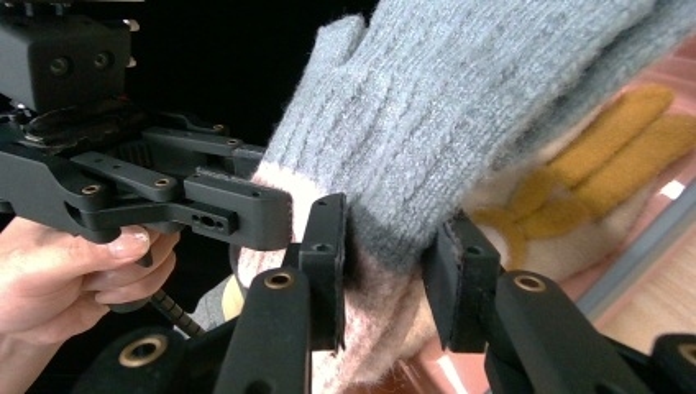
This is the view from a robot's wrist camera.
closest between the surface at column 207, row 109 and the surface at column 389, row 151	The surface at column 389, row 151.
more distant of the surface at column 66, row 97 / the surface at column 376, row 311	The surface at column 66, row 97.
the surface at column 53, row 192 observed depth	13cm.
depth reading for the surface at column 311, row 97	15cm.
